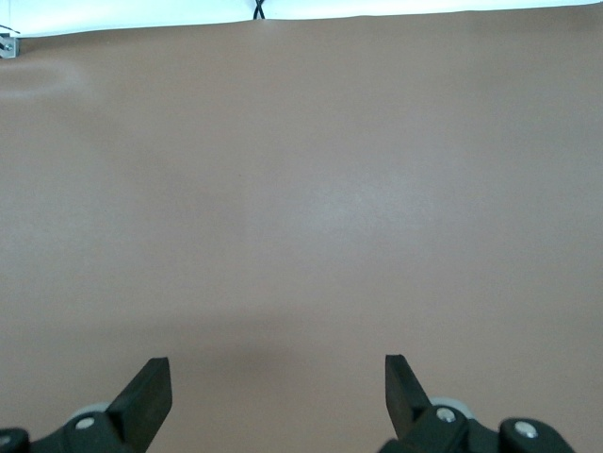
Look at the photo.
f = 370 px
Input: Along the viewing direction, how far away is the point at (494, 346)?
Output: 62.9 centimeters
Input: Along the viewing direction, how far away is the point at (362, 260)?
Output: 64.2 centimeters
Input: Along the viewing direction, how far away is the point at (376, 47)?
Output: 66.9 centimeters
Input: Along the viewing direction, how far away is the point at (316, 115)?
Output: 66.1 centimeters
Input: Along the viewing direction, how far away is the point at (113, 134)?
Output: 66.1 centimeters
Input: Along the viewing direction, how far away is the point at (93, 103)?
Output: 66.6 centimeters
